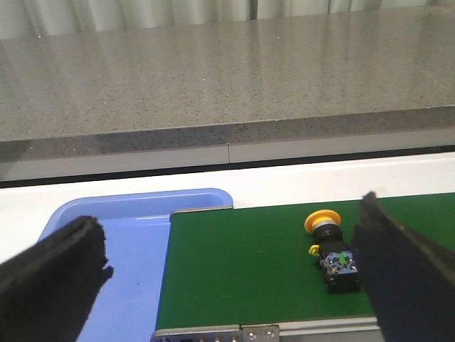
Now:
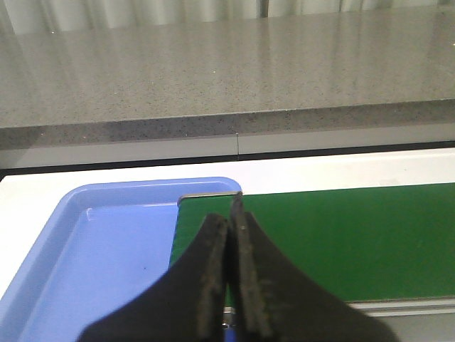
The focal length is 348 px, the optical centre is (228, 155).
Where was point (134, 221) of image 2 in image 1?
[126, 235]
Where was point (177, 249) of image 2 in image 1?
[169, 267]
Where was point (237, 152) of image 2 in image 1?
[229, 161]
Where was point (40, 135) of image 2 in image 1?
[29, 148]
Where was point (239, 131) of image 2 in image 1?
[230, 141]
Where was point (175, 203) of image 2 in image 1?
[168, 216]
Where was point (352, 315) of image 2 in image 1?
on the gripper
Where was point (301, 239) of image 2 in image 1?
[293, 255]
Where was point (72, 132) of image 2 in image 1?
[62, 145]
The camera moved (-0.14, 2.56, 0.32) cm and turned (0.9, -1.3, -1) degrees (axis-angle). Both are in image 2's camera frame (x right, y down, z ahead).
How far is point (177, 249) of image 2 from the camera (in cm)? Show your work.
Match in image 1: (169, 267)
Lens distortion: small
Without the rotation = (169, 267) rotated by (-0.9, 1.3, 1) degrees = (175, 272)
Shift in y = 272 - 249 = 23 px
Pixels from centre = 272 - 155 = 117 px
Depth = (focal length * move down - pixels from centre * move ahead) / shift = (348 * 2.56 - 117 * 0.32) / 23 = (890.88 - 37.44) / 23 = 853.44 / 23 = 37.1 cm
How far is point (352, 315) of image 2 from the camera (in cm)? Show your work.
Match in image 1: it moves with the camera, so can't triangulate
Estimated depth ≈ 6.1 cm
